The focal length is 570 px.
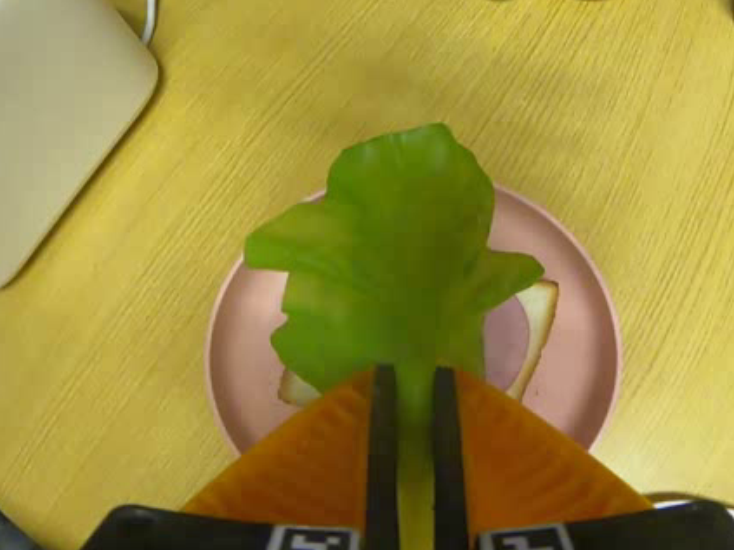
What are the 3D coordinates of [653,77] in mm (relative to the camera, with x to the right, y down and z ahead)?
(183, -139, 309)

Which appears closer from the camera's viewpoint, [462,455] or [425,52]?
[462,455]

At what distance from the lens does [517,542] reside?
0.077 metres

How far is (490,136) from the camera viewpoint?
31.9cm

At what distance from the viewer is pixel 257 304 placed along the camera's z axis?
28.5 centimetres

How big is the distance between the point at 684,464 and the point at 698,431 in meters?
0.021

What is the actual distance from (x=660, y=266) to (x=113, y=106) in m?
0.348

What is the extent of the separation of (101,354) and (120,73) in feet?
0.655

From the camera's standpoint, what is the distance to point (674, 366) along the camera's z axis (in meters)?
0.265

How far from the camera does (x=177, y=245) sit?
0.332 meters

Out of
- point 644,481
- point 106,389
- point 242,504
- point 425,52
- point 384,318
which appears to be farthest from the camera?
point 425,52

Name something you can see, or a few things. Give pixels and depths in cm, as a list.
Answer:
- leafy greens [394, 259]: 17.5 cm
- pink plate [582, 360]: 25.7 cm

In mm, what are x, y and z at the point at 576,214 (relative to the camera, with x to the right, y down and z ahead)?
(115, -35, 297)

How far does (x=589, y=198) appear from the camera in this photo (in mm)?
298

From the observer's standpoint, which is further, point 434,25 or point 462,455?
point 434,25

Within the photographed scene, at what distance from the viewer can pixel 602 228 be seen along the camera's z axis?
0.292 m

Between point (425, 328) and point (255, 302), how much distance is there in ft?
0.451

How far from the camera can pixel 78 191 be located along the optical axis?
1.165 ft
